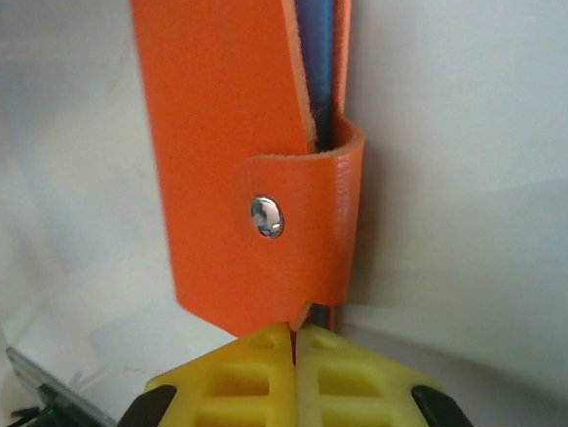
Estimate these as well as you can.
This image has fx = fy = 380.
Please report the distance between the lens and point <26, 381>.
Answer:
24 inches
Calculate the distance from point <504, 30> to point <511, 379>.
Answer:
3 inches
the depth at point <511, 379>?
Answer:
3 inches
